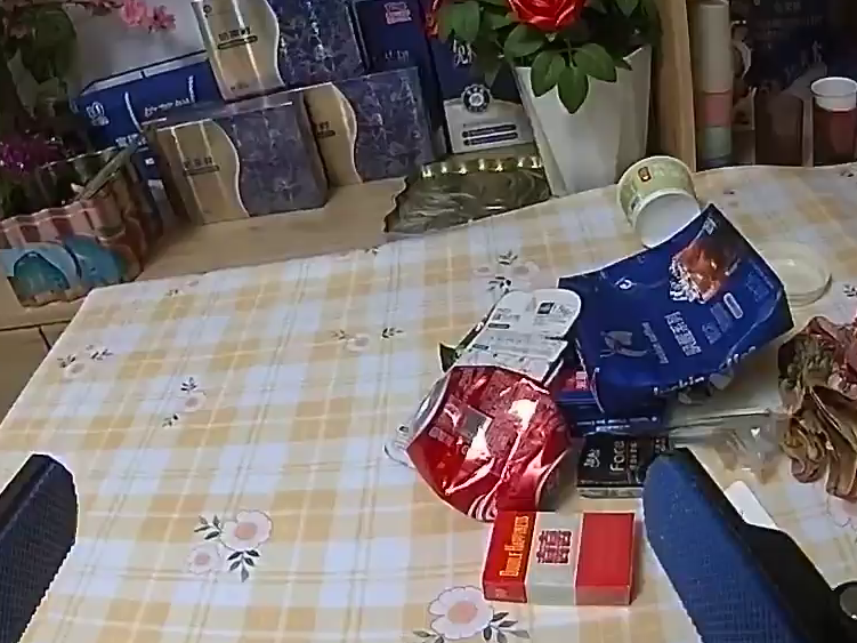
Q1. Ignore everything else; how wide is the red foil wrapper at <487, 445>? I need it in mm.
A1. 93 mm

